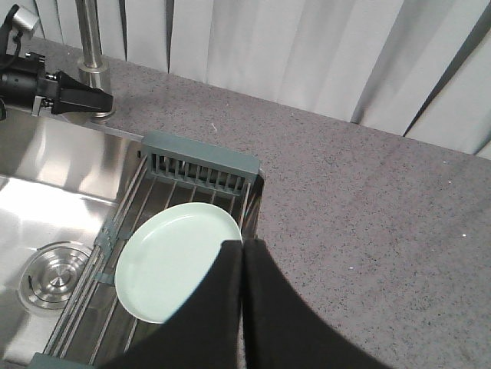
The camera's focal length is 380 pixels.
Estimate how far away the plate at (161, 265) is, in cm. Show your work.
Actual size ≈ 17.8 cm
Edges: (123, 307), (215, 206)
Size in pixels = √((215 - 123)² + (307 - 206)²) = 137 px
Depth = focal length · actual size / size in pixels = 380 · 17.8 / 137 = 49.4 cm
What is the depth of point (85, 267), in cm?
48.7
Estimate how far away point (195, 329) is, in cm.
7.0
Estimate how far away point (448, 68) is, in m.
0.619
